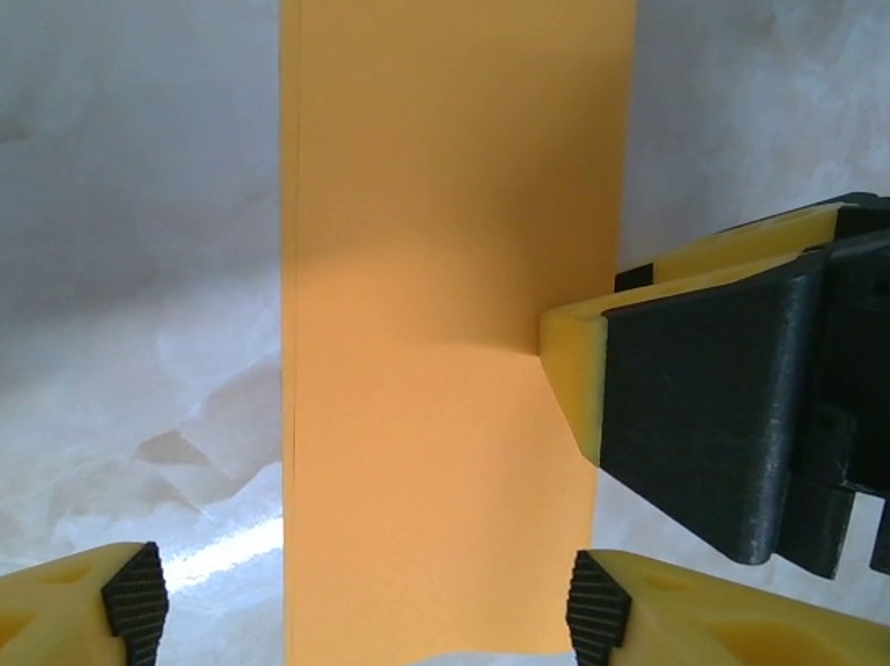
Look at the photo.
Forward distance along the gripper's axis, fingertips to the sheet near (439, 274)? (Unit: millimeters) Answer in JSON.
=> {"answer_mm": 89}
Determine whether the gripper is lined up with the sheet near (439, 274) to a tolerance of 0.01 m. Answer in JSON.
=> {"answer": false}
